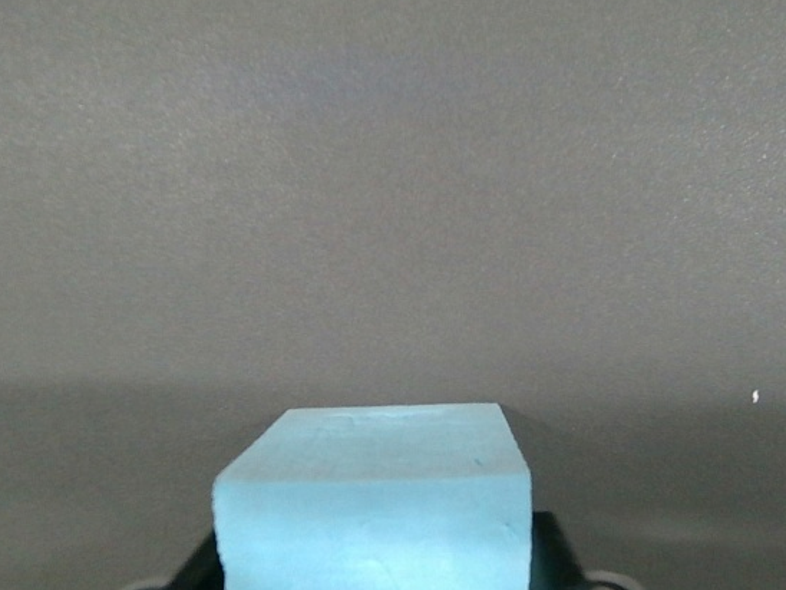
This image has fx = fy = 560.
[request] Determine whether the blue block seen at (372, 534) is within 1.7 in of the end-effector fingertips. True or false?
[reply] false
